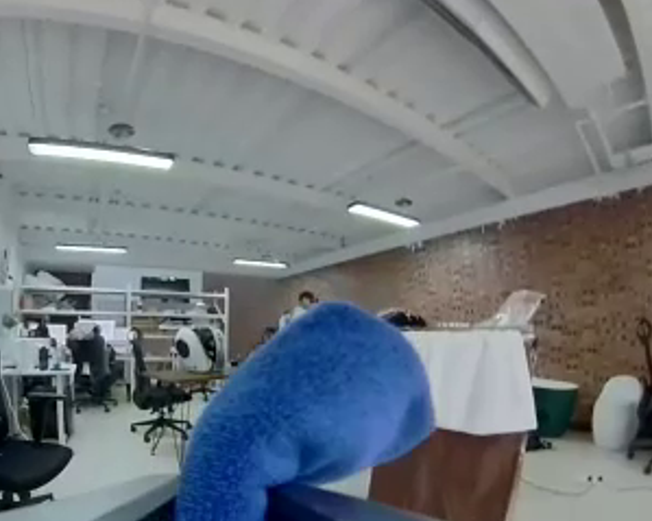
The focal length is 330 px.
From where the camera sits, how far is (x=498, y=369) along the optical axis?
746 mm

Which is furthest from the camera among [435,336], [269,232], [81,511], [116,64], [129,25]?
[269,232]

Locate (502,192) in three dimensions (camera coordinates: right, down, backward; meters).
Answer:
(2.064, -0.808, -3.903)

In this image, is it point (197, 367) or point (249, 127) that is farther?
point (249, 127)

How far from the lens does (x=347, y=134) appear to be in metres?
3.088

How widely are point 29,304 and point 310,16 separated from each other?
449.2 cm

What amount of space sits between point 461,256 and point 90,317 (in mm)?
4960

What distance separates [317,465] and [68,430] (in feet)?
11.510

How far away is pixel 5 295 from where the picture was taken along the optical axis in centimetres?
196.9

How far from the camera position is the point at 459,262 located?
4.421 metres

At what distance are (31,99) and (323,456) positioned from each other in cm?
309.8

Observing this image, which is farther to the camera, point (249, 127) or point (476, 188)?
point (476, 188)

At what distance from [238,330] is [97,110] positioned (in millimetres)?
3649

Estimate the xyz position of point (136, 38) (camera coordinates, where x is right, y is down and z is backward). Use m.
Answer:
(-1.063, -1.458, -1.690)

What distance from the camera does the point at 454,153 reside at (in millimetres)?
3126

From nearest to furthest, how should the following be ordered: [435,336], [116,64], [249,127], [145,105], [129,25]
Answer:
1. [435,336]
2. [129,25]
3. [116,64]
4. [145,105]
5. [249,127]

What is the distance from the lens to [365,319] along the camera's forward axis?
0.108 m

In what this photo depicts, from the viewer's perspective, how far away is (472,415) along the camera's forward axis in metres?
0.735

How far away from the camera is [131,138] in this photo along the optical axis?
8.658ft

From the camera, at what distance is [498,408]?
2.352 feet

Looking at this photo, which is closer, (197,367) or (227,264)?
(197,367)

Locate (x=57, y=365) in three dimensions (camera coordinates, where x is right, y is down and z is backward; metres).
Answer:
(-2.062, 0.778, -1.914)

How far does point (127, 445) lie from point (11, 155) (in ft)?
9.553
